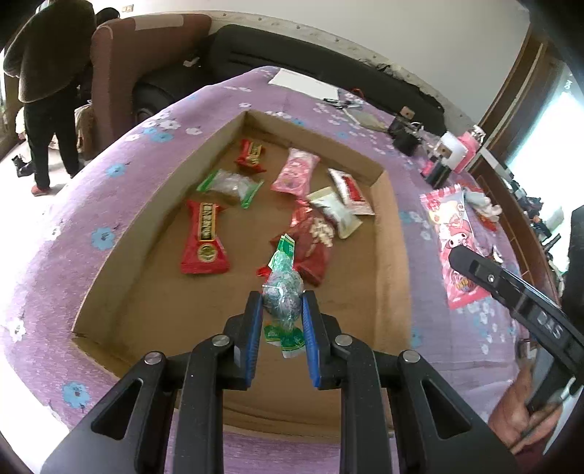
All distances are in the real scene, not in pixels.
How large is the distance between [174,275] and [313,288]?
0.346ft

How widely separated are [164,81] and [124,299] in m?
1.300

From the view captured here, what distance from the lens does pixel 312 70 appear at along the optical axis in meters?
1.161

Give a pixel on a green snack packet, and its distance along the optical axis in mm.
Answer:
(283, 292), 113 mm

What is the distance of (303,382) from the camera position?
12.9cm

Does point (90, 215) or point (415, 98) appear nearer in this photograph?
point (90, 215)

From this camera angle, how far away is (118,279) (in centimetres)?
11.4

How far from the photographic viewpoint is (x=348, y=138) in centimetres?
37.6

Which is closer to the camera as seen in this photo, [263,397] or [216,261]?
[263,397]

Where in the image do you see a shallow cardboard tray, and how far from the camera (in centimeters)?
[387,233], 21.7 centimeters

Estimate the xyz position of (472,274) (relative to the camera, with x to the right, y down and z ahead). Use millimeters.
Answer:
(129, 24, 109)

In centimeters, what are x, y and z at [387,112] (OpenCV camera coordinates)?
(73.8, -87.8, 125.2)

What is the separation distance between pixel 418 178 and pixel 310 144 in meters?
0.263

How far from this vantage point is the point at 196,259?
14.9cm

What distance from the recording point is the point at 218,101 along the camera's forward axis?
1.018 ft

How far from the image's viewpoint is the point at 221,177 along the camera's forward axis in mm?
193

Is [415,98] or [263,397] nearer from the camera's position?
[263,397]

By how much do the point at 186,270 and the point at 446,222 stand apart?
0.202 metres

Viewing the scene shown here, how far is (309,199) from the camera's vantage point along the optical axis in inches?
8.52
